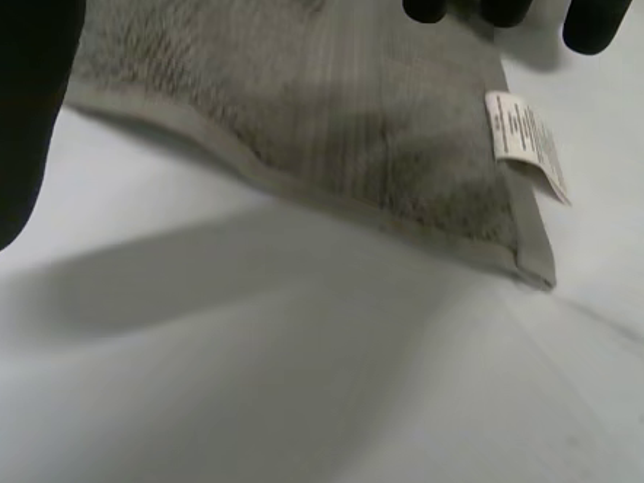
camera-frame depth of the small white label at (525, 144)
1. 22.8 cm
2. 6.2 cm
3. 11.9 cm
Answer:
1
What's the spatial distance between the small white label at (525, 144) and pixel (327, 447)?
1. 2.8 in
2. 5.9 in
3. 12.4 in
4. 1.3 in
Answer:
2
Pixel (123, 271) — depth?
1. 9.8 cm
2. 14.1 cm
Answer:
2
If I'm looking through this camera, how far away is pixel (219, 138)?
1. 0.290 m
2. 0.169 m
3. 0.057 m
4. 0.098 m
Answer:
2
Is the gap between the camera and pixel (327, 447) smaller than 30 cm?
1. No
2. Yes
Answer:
2
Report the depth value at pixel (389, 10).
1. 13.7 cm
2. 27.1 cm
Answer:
2
